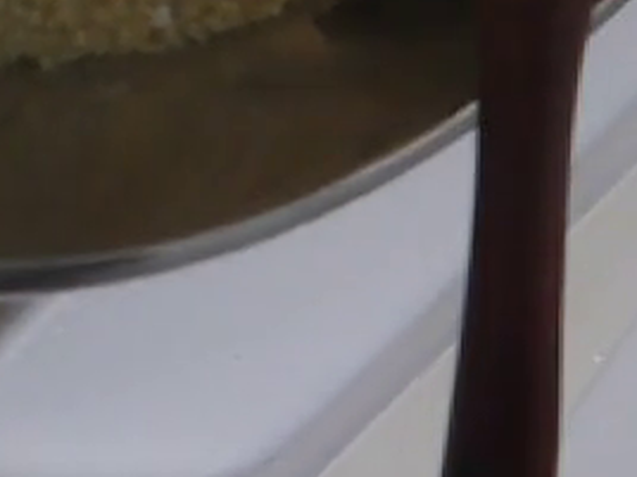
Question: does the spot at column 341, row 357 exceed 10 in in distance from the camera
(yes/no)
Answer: Yes.

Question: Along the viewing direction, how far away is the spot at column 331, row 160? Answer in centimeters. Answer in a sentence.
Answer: The spot at column 331, row 160 has a depth from the camera of 12.6 cm.

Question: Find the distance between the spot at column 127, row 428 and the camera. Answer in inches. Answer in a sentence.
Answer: From where the picture was taken, the spot at column 127, row 428 is about 11.5 in away.

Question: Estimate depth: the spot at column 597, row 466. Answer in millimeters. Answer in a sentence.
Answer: The z-distance from the camera to the spot at column 597, row 466 is 657 mm.

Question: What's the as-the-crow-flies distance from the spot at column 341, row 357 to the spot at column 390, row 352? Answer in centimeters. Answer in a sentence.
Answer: The segment joining the spot at column 341, row 357 and the spot at column 390, row 352 has a length of 2.8 cm.

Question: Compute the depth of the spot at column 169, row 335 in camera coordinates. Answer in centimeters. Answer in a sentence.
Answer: Looking through the camera, the spot at column 169, row 335 is about 26.9 cm away.

